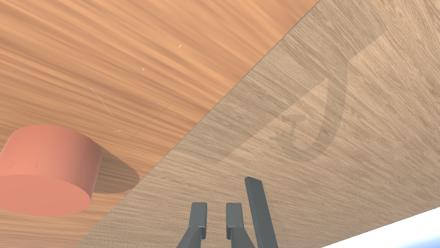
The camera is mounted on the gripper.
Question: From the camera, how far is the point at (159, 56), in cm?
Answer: 12.1

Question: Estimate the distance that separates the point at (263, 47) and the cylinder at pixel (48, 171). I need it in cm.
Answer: 13.3

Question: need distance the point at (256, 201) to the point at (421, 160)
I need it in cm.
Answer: 155.4

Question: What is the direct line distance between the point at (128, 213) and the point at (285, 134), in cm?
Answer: 164.4

